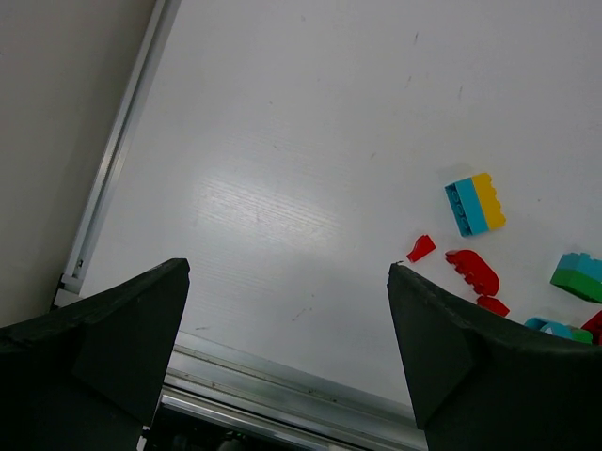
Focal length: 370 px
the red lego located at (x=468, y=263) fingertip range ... 323 mm
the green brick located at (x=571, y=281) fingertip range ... 400 mm
